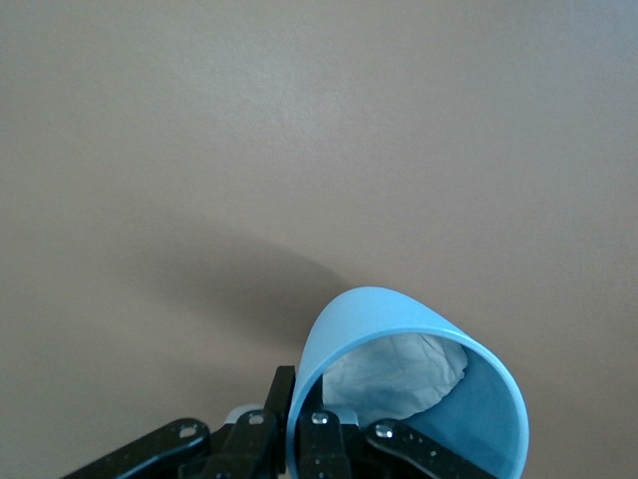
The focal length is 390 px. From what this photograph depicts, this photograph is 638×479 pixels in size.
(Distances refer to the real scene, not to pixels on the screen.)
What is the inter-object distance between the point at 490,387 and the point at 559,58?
20.8cm

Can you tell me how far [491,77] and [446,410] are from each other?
0.196 meters

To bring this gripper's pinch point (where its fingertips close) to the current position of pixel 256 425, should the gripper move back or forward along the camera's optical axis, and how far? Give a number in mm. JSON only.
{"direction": "back", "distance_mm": 50}

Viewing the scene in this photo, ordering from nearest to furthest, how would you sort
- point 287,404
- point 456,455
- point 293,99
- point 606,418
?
point 456,455 < point 287,404 < point 293,99 < point 606,418

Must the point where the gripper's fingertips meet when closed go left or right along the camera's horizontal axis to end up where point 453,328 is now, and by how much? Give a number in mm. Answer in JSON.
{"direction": "right", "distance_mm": 55}

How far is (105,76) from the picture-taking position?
23.0 centimetres

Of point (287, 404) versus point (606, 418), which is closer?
point (287, 404)

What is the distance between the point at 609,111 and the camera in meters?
0.242

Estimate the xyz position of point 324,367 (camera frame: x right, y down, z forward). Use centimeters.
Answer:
(0.1, 4.0, 12.3)

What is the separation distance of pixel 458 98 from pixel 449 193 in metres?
0.059

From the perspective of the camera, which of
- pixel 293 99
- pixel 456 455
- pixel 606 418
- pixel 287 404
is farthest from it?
pixel 606 418

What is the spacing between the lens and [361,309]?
16.4 centimetres

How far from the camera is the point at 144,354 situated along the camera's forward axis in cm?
25.3

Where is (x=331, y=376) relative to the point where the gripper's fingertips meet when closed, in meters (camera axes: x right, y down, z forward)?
(0.015, 0.000, 0.016)

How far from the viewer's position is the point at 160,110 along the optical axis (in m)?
0.234

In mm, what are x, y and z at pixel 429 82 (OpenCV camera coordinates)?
(66, -99, 237)

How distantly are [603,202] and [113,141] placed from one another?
314mm

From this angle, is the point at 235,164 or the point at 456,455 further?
the point at 235,164

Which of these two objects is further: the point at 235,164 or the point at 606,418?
the point at 606,418

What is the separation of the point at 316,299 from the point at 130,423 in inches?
5.99

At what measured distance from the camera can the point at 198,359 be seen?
0.255 meters

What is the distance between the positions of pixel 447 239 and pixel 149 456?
20.5cm

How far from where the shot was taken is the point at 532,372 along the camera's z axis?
26.4 centimetres

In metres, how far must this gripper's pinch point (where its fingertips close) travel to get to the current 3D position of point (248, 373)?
0.103

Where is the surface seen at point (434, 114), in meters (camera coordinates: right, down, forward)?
(0.070, -0.081, 0.239)

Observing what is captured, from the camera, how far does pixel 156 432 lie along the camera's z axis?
11.0 centimetres

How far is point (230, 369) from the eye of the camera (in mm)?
256
